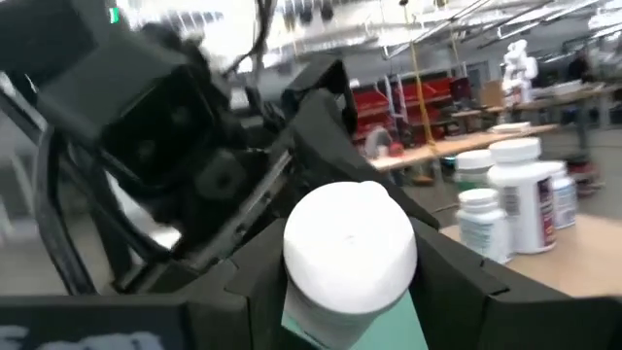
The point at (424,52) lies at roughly 495 centimetres from the camera.
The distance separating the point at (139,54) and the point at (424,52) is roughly 551 centimetres.
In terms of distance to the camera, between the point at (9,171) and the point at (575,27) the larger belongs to the point at (575,27).
